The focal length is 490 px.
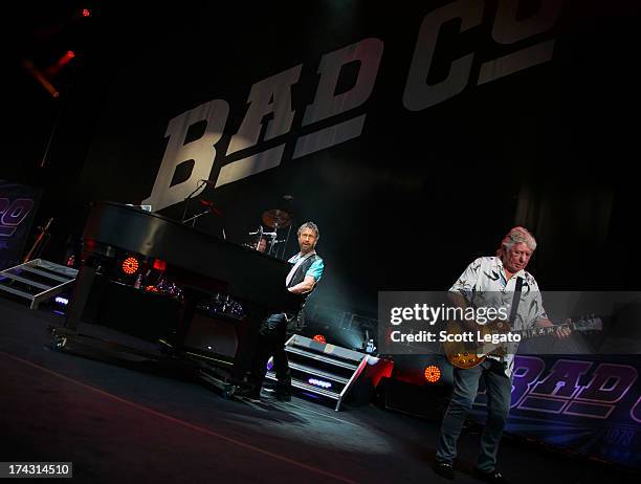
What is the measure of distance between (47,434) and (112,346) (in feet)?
7.79

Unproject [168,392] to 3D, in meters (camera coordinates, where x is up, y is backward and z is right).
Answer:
(-0.97, -3.17, -0.98)

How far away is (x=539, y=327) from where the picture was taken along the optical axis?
3.08 metres

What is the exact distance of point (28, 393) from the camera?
220 centimetres

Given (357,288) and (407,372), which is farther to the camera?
(357,288)

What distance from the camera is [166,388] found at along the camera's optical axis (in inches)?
129

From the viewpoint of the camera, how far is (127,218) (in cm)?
323

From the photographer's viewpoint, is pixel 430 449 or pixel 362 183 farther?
pixel 362 183

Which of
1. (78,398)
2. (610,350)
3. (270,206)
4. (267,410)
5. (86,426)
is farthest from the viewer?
(270,206)

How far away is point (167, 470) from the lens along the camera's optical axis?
1749mm

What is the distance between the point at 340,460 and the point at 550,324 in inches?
60.2

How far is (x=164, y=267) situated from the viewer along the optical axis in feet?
12.1

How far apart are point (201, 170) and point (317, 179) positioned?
2267mm

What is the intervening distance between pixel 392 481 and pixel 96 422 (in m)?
1.46

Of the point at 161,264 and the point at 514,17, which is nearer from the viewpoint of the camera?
the point at 161,264

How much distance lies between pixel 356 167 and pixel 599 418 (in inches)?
185

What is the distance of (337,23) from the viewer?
341 inches

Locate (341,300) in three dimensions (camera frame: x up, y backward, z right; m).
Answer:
(-0.85, -7.21, 0.31)

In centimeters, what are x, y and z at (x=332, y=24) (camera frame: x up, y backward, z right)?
(383, -869, 21)

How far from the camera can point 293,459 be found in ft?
7.89

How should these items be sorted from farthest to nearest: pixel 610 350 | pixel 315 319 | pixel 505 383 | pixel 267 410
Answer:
pixel 315 319, pixel 610 350, pixel 267 410, pixel 505 383

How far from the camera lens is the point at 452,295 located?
9.66 feet

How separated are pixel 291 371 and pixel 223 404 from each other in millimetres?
2005
